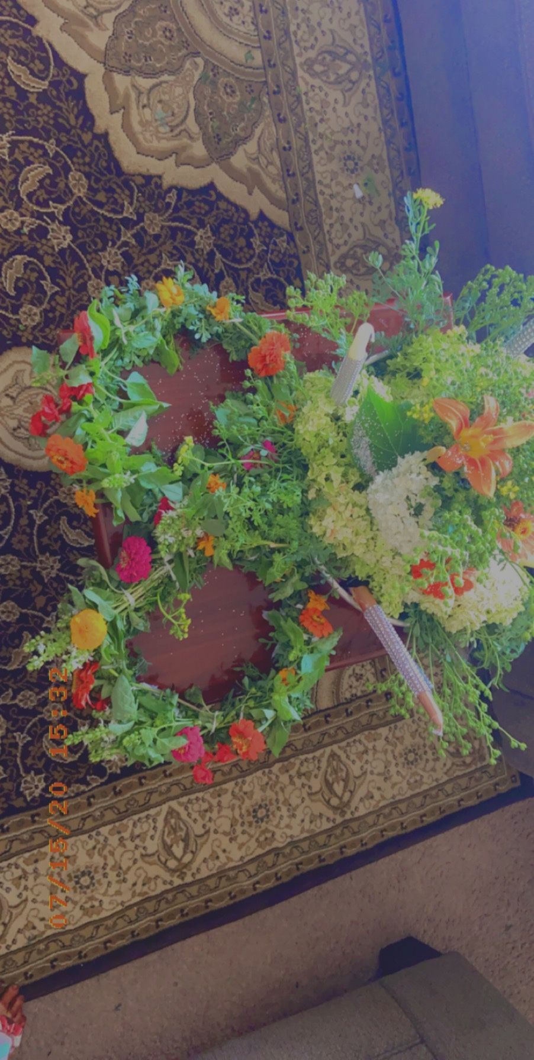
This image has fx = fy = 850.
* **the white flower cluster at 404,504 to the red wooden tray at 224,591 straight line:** 0.337 m.
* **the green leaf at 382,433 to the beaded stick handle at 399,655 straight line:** 0.259 m.
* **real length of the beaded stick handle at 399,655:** 0.198 m.
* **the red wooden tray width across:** 0.517 m.
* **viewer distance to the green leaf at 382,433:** 0.917 m.
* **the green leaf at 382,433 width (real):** 0.074 m.
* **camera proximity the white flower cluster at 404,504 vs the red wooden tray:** The white flower cluster.
